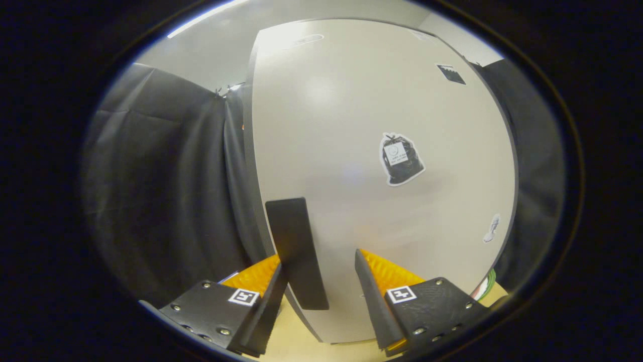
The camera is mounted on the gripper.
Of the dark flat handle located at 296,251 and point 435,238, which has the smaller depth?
The dark flat handle located at 296,251, by the look of it.

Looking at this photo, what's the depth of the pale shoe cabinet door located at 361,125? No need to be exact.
Somewhere near 15 cm.

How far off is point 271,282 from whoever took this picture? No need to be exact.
It's 9 cm away.

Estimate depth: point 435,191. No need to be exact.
Roughly 15 cm.

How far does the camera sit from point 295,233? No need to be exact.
It's 12 cm away.

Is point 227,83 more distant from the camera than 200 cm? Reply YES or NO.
NO.

